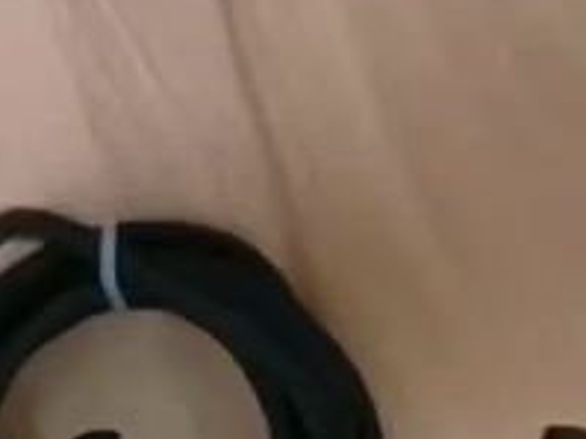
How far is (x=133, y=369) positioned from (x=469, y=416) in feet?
0.174

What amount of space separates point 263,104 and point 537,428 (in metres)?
0.064

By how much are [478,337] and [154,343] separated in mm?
50

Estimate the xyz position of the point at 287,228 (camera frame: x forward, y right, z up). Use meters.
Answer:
(0.145, -0.001, -0.002)

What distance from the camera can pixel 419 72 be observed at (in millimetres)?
141

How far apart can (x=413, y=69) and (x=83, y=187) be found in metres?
0.053

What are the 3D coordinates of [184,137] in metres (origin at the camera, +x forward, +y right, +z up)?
(0.145, -0.017, 0.012)

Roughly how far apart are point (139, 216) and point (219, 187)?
0.044 ft

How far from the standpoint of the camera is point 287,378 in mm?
136

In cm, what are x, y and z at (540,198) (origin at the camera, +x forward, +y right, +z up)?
(14.1, 3.6, 0.3)

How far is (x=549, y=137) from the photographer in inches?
5.53

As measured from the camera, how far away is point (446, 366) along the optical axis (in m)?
0.145

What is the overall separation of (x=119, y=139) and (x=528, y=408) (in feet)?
0.244

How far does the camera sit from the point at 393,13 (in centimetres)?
14.1

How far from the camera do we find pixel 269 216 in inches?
5.72

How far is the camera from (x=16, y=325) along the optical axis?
141 millimetres

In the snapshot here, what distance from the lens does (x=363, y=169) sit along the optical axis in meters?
0.143

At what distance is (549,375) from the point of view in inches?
5.66
